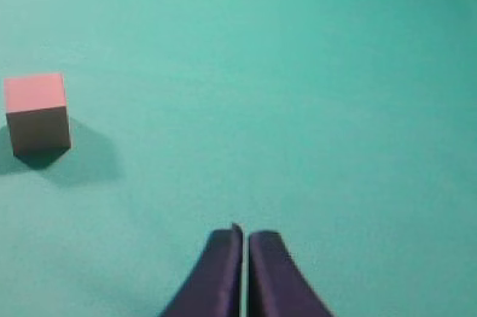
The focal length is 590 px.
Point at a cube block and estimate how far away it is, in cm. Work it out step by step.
Position in the image: (38, 111)
Opposite edges: (32, 76), (41, 149)
Apparent span = √((41 - 32)² + (149 - 76)²) = 74 px
True span ≈ 4.0 cm
Depth = focal length × true span / apparent span = 590 × 4.0 / 74 = 31.9 cm
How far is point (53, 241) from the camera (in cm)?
28.0
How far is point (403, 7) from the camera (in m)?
0.492
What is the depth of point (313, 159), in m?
0.337
